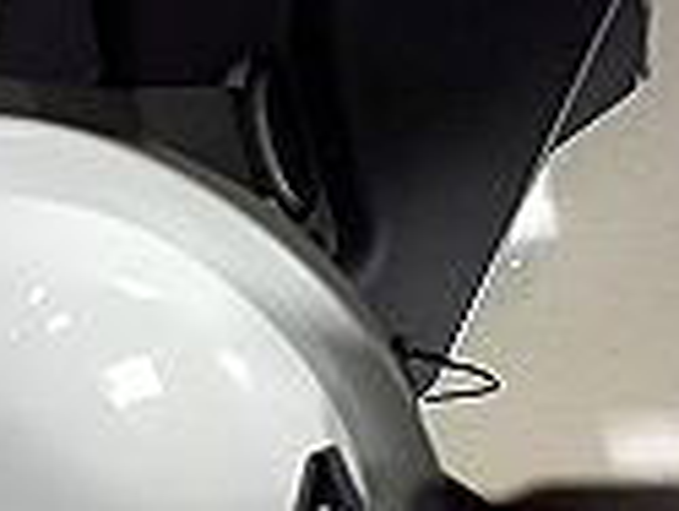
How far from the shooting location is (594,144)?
617mm

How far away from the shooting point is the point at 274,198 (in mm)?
329

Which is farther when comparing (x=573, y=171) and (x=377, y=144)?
(x=573, y=171)

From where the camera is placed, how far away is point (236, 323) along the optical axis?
0.133 metres

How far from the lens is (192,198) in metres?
0.109

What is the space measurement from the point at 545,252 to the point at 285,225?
61.3cm

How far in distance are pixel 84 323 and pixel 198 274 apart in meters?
0.048

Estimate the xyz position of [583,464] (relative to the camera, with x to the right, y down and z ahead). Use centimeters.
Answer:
(34.1, 29.5, 72.6)

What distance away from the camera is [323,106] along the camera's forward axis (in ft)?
1.225

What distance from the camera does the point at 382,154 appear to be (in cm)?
37.0

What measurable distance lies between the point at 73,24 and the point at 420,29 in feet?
1.098

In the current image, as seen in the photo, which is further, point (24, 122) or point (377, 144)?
point (377, 144)

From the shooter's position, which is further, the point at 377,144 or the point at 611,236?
the point at 611,236

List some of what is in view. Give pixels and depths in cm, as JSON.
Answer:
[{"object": "white bowl", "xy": [67, 356], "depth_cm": 14.8}]

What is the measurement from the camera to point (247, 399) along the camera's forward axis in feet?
0.471

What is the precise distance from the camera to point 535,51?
341mm

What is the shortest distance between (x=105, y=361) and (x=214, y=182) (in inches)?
3.00

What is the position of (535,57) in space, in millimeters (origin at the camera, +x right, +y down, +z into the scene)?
(129, -133, 342)
